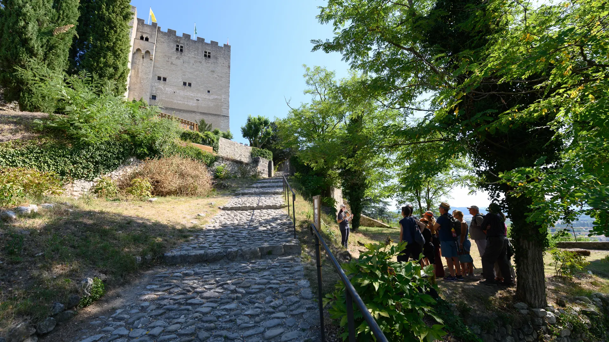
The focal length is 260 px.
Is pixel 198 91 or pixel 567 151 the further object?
pixel 198 91

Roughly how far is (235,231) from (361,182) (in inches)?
398

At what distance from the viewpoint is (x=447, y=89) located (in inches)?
168

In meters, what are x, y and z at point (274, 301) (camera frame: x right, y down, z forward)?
(-0.42, 1.85, 3.69)

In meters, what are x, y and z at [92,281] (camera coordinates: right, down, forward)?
(-3.01, 1.57, 3.71)

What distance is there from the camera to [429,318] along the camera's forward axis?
4070mm

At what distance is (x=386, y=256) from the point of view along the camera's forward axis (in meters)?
2.82

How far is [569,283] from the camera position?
25.5 ft

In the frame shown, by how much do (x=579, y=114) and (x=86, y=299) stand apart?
23.6 ft

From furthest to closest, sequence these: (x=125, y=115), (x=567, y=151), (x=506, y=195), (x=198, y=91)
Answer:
1. (x=198, y=91)
2. (x=125, y=115)
3. (x=506, y=195)
4. (x=567, y=151)

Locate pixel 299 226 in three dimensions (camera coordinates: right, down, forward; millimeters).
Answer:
(-144, 1625, 7680)

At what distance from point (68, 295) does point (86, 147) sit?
25.7 feet

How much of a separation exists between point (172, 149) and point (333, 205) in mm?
9919

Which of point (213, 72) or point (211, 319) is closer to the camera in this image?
point (211, 319)

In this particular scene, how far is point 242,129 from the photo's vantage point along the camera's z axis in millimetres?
34094

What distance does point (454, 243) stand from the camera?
20.4ft

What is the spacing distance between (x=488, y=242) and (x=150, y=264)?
7.36 m

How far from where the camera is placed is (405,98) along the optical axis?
271 inches

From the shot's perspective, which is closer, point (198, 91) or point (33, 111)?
point (33, 111)

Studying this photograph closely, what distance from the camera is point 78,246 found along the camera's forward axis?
14.7 ft

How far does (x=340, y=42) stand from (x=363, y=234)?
1189 cm

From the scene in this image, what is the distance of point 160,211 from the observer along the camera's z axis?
8.26 m

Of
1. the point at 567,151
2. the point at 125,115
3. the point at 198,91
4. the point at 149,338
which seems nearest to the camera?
the point at 149,338
